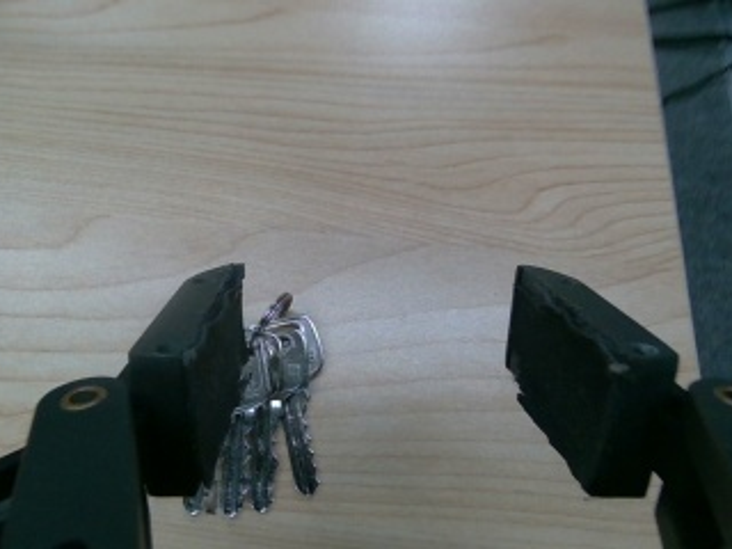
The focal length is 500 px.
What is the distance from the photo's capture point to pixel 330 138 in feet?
0.572

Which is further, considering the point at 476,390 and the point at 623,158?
the point at 623,158

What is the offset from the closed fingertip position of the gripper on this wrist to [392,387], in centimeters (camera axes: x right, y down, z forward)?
(0.5, 2.5, 3.7)

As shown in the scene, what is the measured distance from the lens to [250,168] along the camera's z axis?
16.8 centimetres

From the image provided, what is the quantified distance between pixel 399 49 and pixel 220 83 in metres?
0.068

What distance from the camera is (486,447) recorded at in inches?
5.76

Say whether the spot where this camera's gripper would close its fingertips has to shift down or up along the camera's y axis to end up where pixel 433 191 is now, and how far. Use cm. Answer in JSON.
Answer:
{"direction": "up", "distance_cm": 3.7}

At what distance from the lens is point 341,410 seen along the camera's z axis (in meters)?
0.146

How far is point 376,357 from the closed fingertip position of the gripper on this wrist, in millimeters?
43

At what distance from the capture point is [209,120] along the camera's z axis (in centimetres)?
17.3

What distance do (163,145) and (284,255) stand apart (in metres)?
0.060

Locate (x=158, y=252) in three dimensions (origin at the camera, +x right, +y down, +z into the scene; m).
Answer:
(-0.067, -0.007, 0.157)

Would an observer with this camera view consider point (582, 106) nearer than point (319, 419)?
No

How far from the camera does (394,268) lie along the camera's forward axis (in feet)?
0.529

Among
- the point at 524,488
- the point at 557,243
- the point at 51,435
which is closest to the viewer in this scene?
the point at 51,435

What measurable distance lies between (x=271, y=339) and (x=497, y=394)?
70 mm

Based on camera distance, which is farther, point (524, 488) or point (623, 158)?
point (623, 158)

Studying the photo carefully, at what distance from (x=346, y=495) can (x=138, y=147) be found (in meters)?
0.132

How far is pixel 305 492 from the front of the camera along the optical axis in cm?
13.8

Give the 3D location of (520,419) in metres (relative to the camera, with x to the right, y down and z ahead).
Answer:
(0.046, 0.043, 0.150)

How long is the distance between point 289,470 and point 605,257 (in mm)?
121

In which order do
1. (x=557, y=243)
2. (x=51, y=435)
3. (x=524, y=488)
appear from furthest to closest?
(x=557, y=243), (x=524, y=488), (x=51, y=435)

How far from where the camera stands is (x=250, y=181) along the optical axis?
16.7 cm

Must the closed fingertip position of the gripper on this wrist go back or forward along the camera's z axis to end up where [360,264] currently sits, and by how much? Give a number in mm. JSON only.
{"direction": "forward", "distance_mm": 48}

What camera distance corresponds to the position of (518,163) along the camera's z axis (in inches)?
6.97

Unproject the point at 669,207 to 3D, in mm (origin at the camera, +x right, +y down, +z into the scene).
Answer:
(104, -23, 176)

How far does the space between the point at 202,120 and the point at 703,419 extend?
0.165 meters
